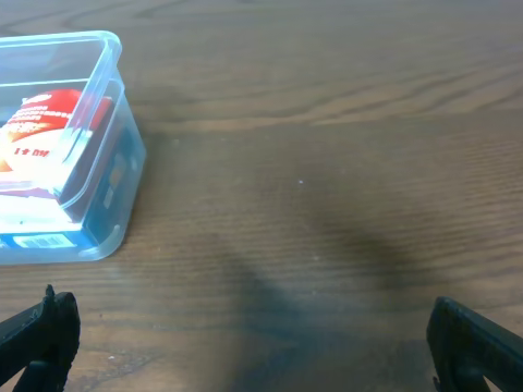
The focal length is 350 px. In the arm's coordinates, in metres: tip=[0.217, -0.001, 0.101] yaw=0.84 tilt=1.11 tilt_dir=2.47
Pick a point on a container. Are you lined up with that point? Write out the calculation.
Container: at (17, 201)
Spot straight below the gripper: below the image
Error right in the image ≈ -0.145 m
Error up in the image ≈ 0.091 m
Image right, in the arm's axes = (cos(yaw), sin(yaw)) = (cos(0.84), sin(0.84)) = (0.667, 0.745)
Image up, in the arm's axes = (-sin(yaw), cos(yaw)) = (-0.745, 0.667)
Move = error right × image right + error up × image up = -0.145 × (0.667, 0.745) + 0.091 × (-0.745, 0.667) = (-0.165, -0.047) m
New position = tip + move = (0.217, -0.001) + (-0.165, -0.047) = (0.052, -0.048) m
Distance to move = √((-0.165)² + (-0.047)²) = 0.172 m
Lined up (within 0.02 m)? 0.172 ≥ 0.02, so no
